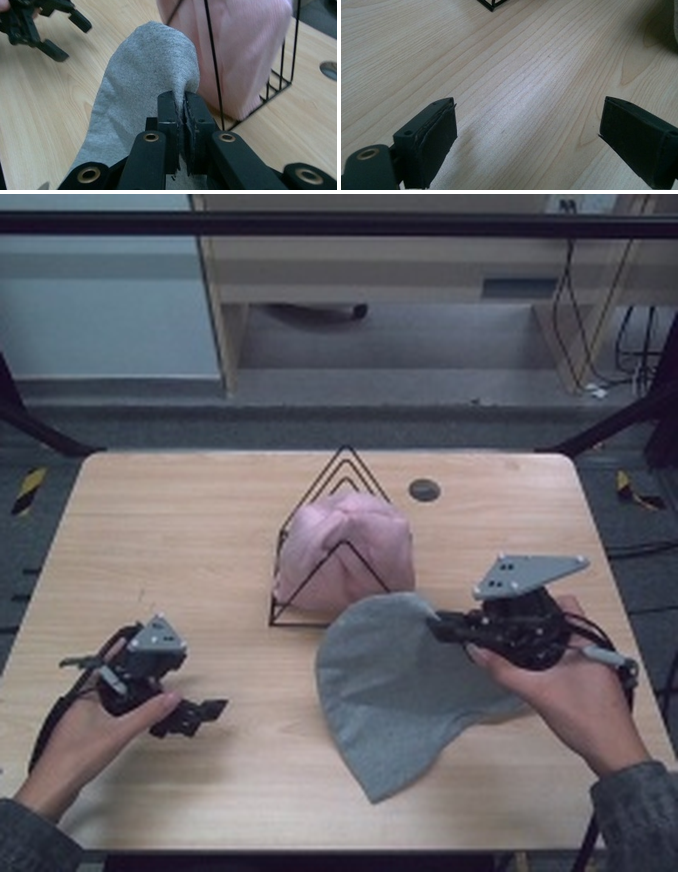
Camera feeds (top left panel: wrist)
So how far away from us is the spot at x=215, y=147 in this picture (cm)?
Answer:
approx. 6.7cm
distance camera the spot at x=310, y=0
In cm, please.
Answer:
approx. 151.0cm
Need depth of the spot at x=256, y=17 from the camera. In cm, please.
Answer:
approx. 16.2cm
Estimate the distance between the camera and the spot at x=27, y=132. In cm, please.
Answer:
approx. 26.5cm
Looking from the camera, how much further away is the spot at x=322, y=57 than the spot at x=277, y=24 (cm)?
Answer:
approx. 20.2cm
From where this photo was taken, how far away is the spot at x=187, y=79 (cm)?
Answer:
approx. 11.7cm
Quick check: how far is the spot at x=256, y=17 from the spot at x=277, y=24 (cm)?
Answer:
approx. 1.9cm
